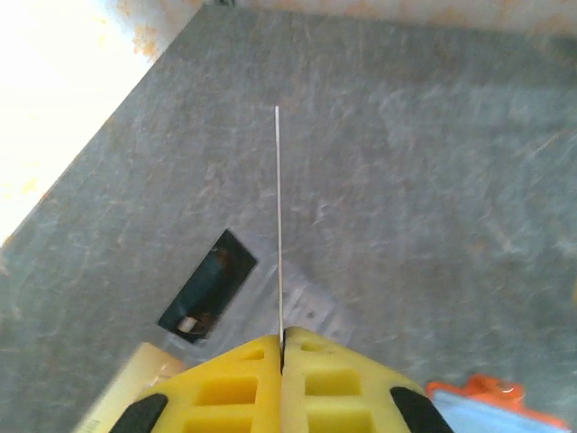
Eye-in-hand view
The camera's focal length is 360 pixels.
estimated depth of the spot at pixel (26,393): 357 mm.
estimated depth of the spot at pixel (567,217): 352 mm.
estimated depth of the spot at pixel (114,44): 524 mm.
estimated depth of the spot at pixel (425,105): 453 mm.
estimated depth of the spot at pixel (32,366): 370 mm.
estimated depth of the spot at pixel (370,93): 479 mm.
